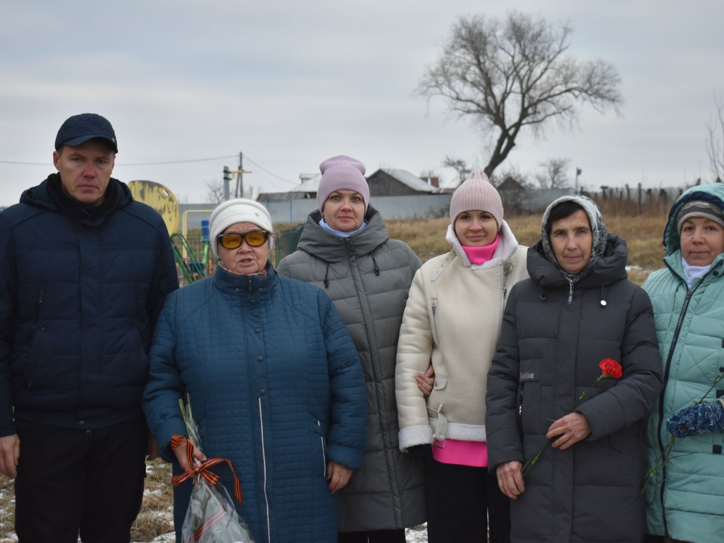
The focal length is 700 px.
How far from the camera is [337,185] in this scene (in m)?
3.06

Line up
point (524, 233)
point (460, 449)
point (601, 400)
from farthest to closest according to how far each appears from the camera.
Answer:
1. point (524, 233)
2. point (460, 449)
3. point (601, 400)

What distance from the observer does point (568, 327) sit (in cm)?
243

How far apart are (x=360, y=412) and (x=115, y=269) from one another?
1.10 metres

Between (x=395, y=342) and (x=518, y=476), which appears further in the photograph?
(x=395, y=342)

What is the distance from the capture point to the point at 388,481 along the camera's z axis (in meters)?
2.88

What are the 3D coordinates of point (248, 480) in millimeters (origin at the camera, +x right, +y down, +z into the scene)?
(-409, 755, 2528)

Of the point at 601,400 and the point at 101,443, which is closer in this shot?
the point at 601,400

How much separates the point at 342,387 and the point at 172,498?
8.32 ft

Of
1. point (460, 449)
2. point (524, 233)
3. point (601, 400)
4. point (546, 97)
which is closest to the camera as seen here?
point (601, 400)

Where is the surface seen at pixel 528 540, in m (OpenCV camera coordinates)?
(0.58, 0.95, 2.42)

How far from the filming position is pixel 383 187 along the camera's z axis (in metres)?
57.7

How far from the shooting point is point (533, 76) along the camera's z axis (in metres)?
36.9

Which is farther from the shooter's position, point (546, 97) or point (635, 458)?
point (546, 97)

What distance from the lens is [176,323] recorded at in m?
2.65

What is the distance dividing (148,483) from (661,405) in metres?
3.62

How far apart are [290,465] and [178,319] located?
689 mm

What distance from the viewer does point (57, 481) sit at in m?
2.71

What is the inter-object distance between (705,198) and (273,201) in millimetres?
44880

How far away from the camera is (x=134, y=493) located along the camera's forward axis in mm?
2891

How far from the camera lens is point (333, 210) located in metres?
3.04

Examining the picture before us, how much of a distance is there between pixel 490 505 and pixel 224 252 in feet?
4.78

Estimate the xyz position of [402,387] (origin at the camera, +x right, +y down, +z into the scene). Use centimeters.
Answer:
(16, 47, 280)
